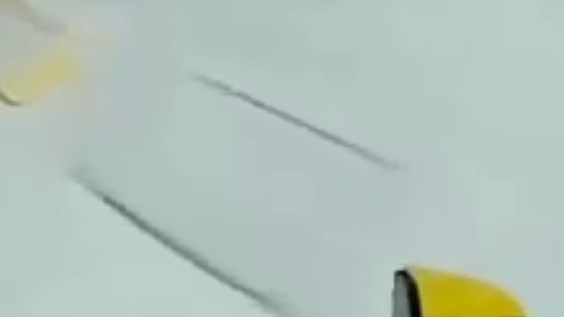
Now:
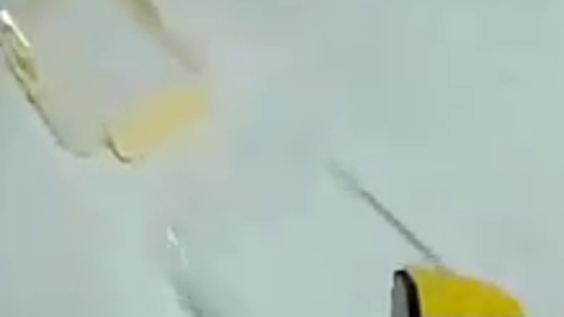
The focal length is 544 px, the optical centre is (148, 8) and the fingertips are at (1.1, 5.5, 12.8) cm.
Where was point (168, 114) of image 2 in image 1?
[49, 67]
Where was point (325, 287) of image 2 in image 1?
[219, 163]
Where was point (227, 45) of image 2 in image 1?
[89, 8]
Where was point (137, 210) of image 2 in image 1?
[39, 139]
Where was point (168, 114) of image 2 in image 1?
[48, 66]
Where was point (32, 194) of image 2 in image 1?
out of view
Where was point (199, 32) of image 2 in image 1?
[61, 3]
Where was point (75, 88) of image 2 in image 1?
out of view
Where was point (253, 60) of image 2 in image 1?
[114, 15]
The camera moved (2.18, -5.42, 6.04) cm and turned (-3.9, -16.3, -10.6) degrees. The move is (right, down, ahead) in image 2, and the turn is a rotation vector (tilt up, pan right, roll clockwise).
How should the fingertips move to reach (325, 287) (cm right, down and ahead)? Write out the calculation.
In image 1: (219, 163)
Lens distortion: too large to triangulate
Depth by eye ≈ 22.2 cm
Right of the camera ≈ 8.3 cm
Down from the camera ≈ 13.1 cm
From the fingertips = (right, down, depth) - fingertips = (8.3, 13.1, 22.2) - (1.1, 5.5, 12.8) = (7.2, 7.6, 9.4) cm
Would the fingertips close on that exact spot? no
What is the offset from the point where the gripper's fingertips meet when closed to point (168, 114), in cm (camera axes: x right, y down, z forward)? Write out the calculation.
In image 1: (48, 66)
Lens distortion: small
Corrected for the turn = (48, 66) rotated by (3.9, 16.3, 10.6) degrees = (198, 23)
Parallax in y = 23 - 114 = -91 px
Pixels from centre = 23 - 8 = 15 px
Depth = (focal length × move down - pixels from centre × move ahead) / parallax = (544 × (-5.42) - 15 × 6.04) / (-91) = (-2948.48 - 90.6) / (-91) = -3039.08 / (-91) = 33.4 cm
Right of the camera = (x - centre x) × depth / focal length = (168 - 148) × 33.4 / 544 = 1.2 cm
Down from the camera = (y - centre y) × depth / focal length = (114 - 8) × 33.4 / 544 = 6.5 cm
From the fingertips = (right, down, depth) - fingertips = (1.2, 6.5, 33.4) - (1.1, 5.5, 12.8) = (0.1, 1.0, 20.6) cm
Would the fingertips close on that exact spot? no
